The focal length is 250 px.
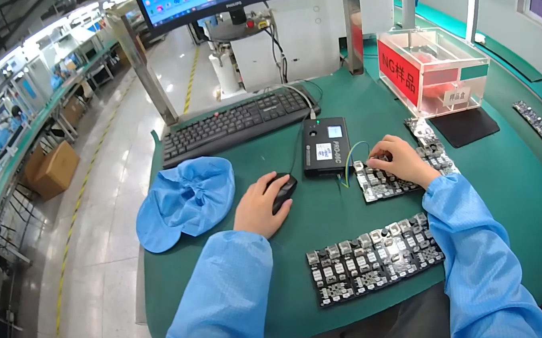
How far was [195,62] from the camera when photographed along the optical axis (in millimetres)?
2954

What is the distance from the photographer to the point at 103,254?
135.1cm

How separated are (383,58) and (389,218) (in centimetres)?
50.4

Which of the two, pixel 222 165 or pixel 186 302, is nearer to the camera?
pixel 186 302

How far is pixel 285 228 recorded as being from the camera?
0.437m

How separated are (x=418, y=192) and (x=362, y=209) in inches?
4.76

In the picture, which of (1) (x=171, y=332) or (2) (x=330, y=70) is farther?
(2) (x=330, y=70)

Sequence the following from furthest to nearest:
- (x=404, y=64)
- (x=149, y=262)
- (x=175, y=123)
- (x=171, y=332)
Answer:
(x=175, y=123) > (x=404, y=64) > (x=149, y=262) > (x=171, y=332)

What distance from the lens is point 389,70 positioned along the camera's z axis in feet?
2.071

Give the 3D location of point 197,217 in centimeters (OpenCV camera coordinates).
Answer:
(-14.6, 9.6, 46.7)

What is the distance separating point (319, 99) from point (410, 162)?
326mm

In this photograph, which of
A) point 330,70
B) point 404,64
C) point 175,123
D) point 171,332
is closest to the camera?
point 171,332

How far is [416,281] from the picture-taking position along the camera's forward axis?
0.315 meters

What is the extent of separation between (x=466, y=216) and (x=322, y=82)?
0.554 meters

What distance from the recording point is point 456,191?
0.328m

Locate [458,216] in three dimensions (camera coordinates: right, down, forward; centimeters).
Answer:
(29.9, 7.2, 30.5)

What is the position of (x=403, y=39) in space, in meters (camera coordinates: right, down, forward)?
(0.406, -0.407, 0.609)

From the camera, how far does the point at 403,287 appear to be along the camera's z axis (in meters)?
0.316

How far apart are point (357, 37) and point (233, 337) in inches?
31.10

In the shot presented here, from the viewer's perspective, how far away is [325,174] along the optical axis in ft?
1.593

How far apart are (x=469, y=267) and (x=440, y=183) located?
153mm

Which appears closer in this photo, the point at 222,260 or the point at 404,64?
the point at 222,260

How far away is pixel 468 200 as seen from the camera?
0.318m
